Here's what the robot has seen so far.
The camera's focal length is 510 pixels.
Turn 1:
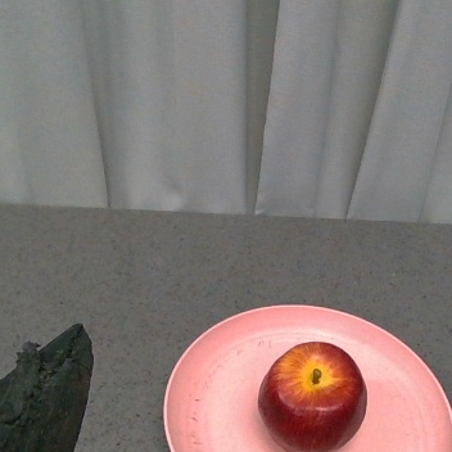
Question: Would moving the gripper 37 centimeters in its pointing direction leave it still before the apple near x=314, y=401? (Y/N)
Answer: N

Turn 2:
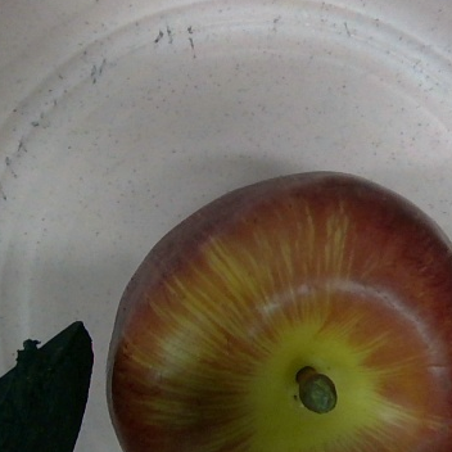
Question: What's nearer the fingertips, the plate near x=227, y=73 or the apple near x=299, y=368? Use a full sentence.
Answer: Of the plate near x=227, y=73 and the apple near x=299, y=368, the fingers are closer to the apple.

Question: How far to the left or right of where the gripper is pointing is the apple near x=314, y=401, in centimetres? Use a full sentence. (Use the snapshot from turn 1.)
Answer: The horizontal offset in the image from the tool tip to the apple near x=314, y=401 is 3.3 centimeters to the right.

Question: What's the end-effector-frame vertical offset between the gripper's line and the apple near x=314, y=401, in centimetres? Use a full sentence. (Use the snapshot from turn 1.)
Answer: From the hand camera's perspective, the apple near x=314, y=401 is offset from the gripper centerline by 20.0 centimeters down.

